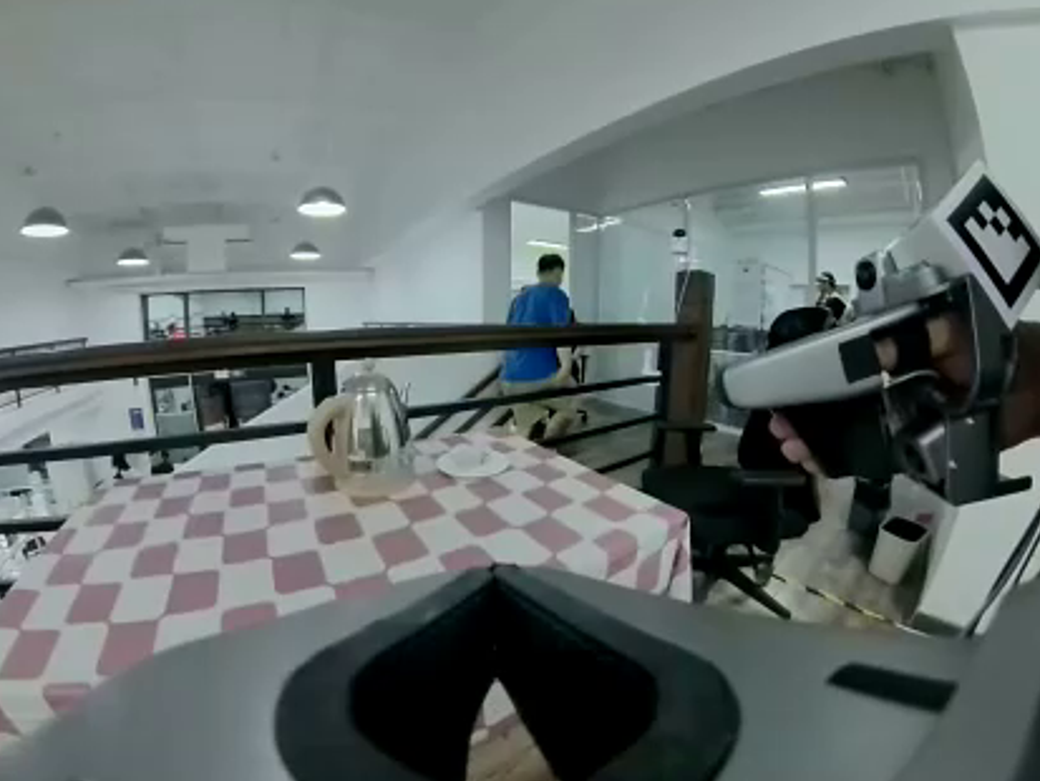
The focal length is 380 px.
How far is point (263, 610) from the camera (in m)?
0.36
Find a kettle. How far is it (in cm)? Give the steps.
Pixel: (366, 432)
Endpoints: (327, 475), (405, 407)
Size in pixels = sqrt((405 - 327)^2 + (475 - 407)^2) = 103 px
True size: about 18.7 cm
Distance = focal length * true size / size in pixels = 380 * 18.7 / 103 = 69.0 cm
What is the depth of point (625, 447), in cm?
305.0
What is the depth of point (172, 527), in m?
0.49
